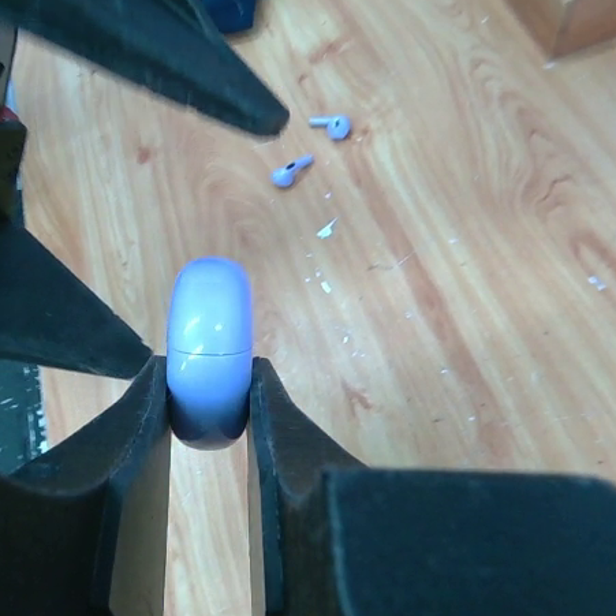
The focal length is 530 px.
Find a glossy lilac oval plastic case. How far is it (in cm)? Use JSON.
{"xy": [211, 303], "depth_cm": 11.8}
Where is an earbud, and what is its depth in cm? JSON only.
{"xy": [284, 175], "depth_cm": 37.6}
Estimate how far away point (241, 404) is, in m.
0.121
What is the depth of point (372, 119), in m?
0.387
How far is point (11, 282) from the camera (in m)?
0.167
